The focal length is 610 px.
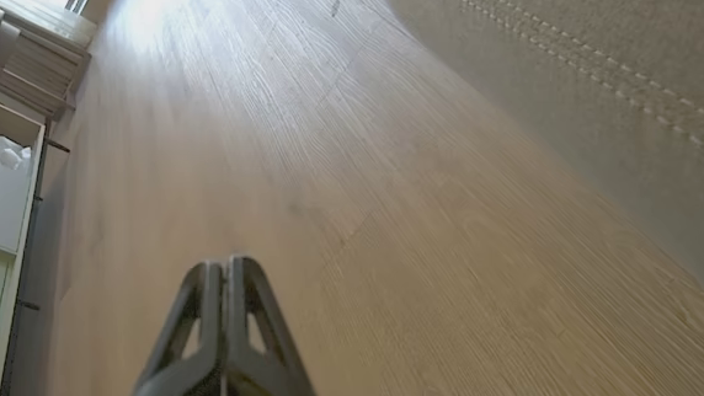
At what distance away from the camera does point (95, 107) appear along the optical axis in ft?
8.18

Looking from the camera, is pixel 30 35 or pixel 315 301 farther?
pixel 30 35

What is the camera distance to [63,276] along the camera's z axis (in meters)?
1.85

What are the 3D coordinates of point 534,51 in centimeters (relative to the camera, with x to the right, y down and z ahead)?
(6.6, -5.4, 24.3)

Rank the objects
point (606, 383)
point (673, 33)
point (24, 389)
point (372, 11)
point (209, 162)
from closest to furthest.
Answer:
point (673, 33), point (606, 383), point (372, 11), point (209, 162), point (24, 389)

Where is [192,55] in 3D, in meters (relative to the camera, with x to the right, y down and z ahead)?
(-0.458, -0.413, 1.713)

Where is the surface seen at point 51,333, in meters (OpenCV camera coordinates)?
(-0.902, 0.419, 1.722)

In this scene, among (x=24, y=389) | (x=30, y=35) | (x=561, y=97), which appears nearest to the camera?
(x=561, y=97)

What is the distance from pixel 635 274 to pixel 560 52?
1.234 feet

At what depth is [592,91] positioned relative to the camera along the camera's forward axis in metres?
0.22

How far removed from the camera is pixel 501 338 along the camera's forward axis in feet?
2.03

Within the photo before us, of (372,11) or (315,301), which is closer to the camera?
(315,301)

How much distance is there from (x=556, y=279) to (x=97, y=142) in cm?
198.1

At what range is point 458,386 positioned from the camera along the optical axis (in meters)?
0.63

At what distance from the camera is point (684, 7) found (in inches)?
7.44

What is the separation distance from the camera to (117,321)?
137.8 cm

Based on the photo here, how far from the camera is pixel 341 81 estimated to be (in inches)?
40.15

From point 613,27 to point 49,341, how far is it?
6.145ft

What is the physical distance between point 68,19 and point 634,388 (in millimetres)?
3375

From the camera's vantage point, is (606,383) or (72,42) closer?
(606,383)

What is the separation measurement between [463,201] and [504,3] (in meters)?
0.47

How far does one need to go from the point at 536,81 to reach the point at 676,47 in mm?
61

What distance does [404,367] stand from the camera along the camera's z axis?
69.3 centimetres
